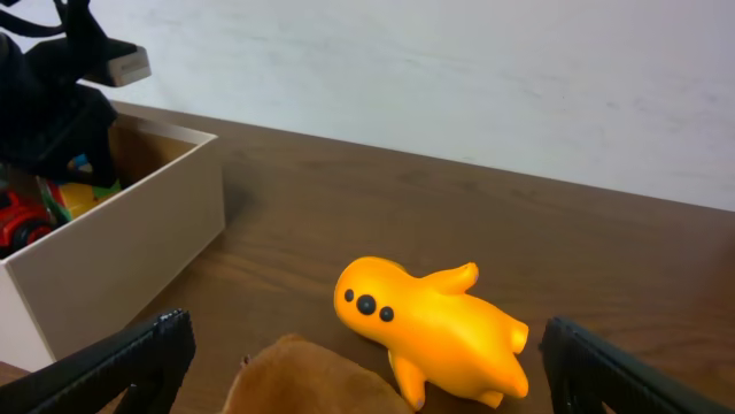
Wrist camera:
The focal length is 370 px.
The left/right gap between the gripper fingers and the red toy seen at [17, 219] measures 282 mm left.
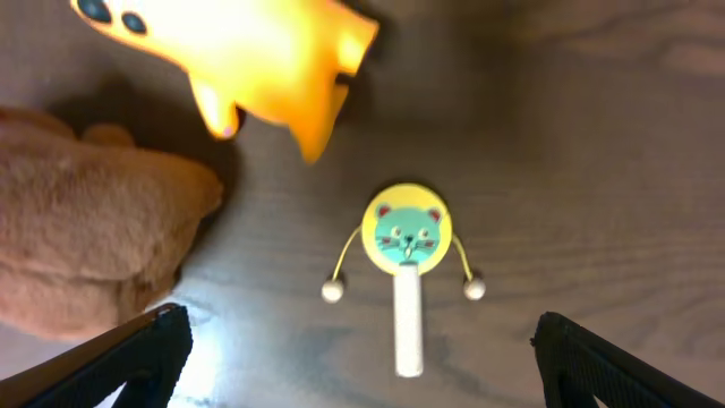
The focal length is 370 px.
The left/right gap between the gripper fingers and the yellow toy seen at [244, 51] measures 47 mm left.
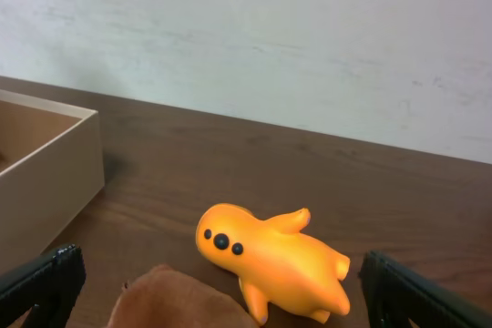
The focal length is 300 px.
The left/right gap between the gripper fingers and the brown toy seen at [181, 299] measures 25 mm left.
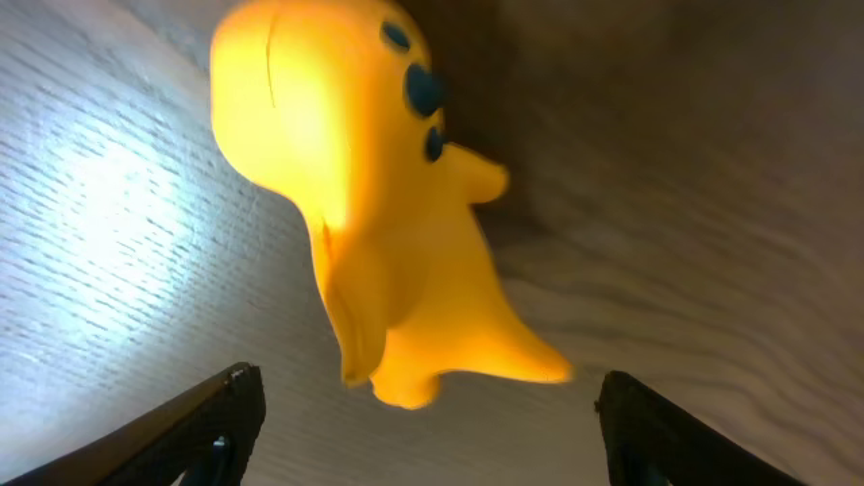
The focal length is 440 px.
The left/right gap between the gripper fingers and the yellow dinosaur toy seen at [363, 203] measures 18 mm left.
